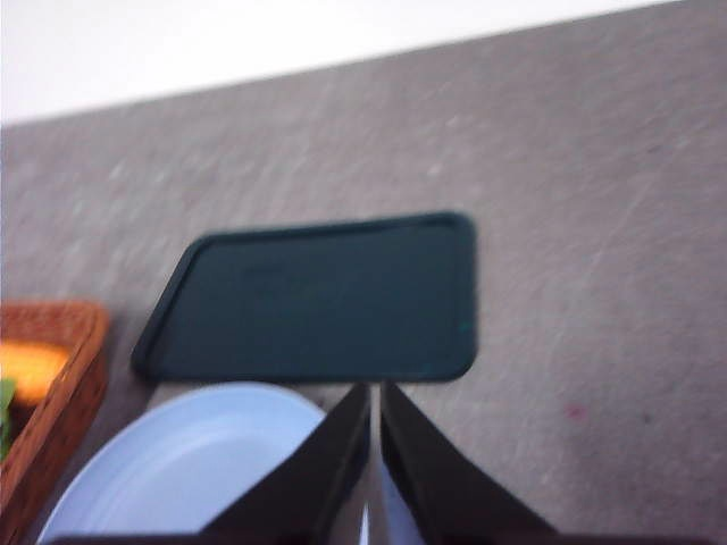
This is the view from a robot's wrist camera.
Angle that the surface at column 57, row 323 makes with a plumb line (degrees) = 25
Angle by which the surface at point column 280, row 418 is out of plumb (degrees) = 31
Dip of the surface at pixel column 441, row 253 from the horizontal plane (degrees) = 2
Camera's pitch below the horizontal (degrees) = 44
